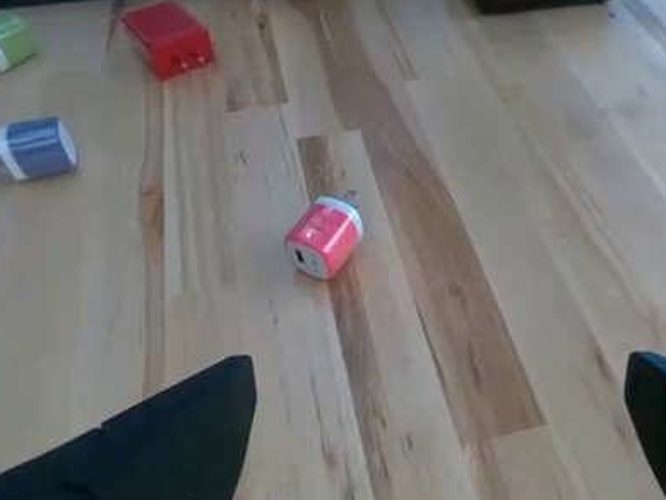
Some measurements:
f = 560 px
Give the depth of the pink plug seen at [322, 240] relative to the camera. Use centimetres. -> Roughly 29.3 cm.
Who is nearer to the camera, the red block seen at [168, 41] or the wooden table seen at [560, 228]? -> The wooden table is closest.
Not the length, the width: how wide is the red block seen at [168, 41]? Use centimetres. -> Best guess: 4.8 cm.
